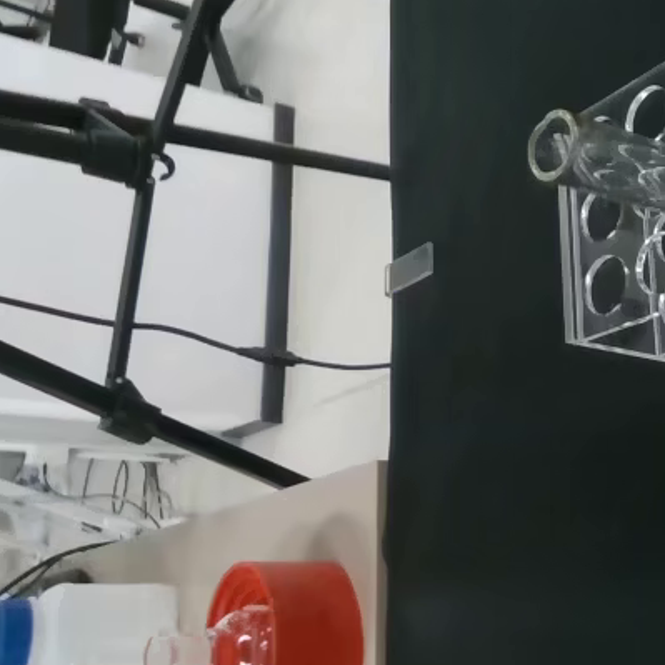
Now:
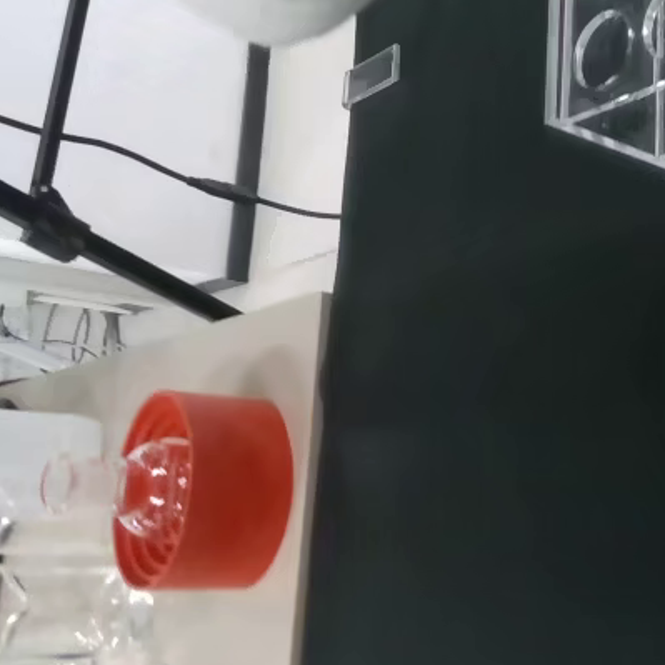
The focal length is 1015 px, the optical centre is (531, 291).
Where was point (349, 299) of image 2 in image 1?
[402, 471]
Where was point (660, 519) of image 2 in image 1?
out of view
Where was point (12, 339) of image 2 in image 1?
[53, 495]
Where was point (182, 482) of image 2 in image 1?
[263, 645]
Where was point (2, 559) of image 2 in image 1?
out of view
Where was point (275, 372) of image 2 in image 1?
[339, 536]
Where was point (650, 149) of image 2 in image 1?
[652, 350]
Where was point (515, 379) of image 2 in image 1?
[557, 537]
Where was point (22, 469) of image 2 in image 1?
[108, 639]
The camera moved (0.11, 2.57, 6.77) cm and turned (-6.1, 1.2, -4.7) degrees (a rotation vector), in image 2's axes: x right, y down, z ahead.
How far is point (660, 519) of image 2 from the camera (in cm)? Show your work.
Match in image 1: out of view, so can't triangulate
Depth ≈ 29.9 cm
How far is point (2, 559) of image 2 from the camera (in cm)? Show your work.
Match in image 1: out of view, so can't triangulate
Depth ≈ 64.5 cm
